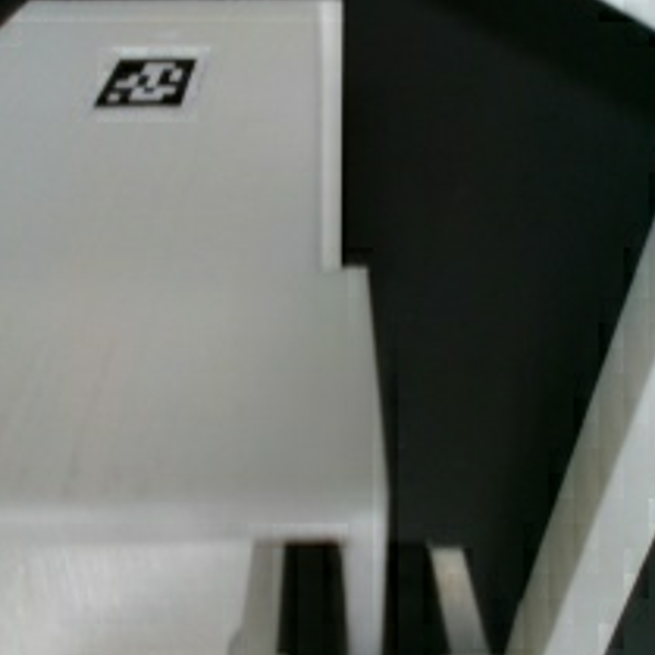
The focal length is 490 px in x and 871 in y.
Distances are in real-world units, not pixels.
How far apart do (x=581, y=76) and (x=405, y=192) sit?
2.63 inches

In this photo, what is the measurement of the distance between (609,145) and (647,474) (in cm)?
6.9

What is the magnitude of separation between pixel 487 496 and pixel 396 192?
0.093 metres

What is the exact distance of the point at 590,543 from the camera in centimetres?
19.2

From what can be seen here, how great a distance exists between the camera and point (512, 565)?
0.780 feet

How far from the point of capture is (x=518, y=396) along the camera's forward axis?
0.705ft

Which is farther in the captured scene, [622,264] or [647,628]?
[647,628]

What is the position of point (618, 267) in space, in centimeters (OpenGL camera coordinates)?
(11.3, 1.3, -19.3)

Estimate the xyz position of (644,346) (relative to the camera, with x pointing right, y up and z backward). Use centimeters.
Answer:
(11.0, -0.4, -17.3)

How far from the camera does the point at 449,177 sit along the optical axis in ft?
0.645

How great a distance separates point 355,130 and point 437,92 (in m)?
0.032

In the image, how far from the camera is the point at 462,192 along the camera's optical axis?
197mm

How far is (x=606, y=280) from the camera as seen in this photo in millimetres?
195

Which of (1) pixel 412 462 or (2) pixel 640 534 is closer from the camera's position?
(2) pixel 640 534

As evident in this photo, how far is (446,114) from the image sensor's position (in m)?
0.191

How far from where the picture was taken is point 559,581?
0.207 m

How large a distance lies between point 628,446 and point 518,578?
0.249ft

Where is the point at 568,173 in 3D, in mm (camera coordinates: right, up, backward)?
(91, 33, -187)

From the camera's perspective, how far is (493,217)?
0.647 ft

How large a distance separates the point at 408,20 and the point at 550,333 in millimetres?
92

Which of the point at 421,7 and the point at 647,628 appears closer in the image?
the point at 421,7
